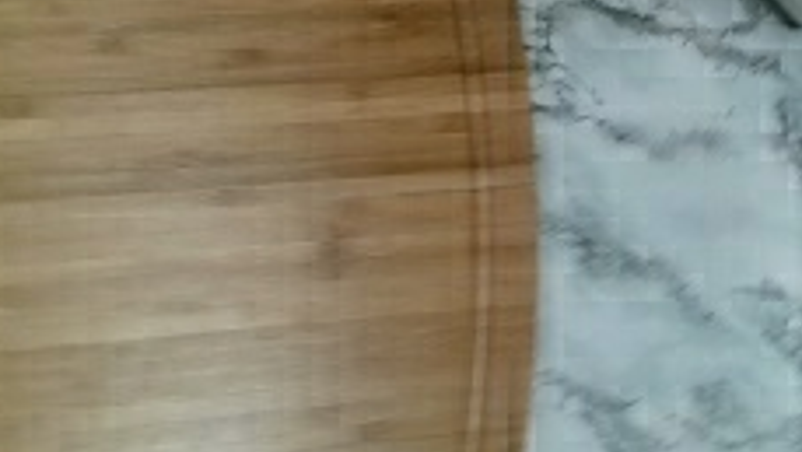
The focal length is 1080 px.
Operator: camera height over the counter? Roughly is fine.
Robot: 421 mm
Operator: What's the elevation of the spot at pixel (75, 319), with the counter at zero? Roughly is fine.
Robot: 18 mm
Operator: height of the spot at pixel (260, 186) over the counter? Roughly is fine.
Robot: 19 mm
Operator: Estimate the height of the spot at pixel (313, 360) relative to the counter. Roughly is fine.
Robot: 19 mm
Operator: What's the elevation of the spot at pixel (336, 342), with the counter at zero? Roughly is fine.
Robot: 19 mm
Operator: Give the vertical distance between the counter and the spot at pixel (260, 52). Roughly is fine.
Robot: 18 mm
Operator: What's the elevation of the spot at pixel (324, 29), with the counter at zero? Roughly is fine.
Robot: 18 mm
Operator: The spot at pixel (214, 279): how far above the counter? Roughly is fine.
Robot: 19 mm
